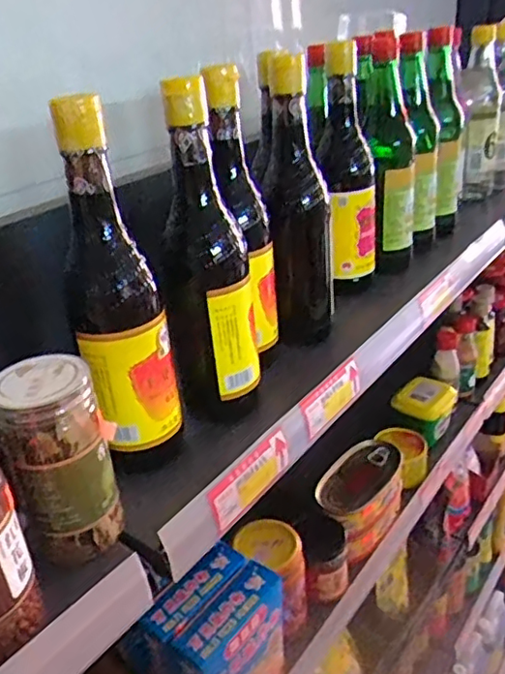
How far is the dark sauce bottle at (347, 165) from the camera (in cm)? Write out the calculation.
Edges: (329, 42), (362, 288)
Physical size ~ 27.5 cm
Size in the image = sqrt((362 - 329)**2 + (288 - 42)**2) = 248 px
Focal length ~ 610 px
Depth = focal length * physical size / size in the image = 610 * 27.5 / 248 = 67.6 cm
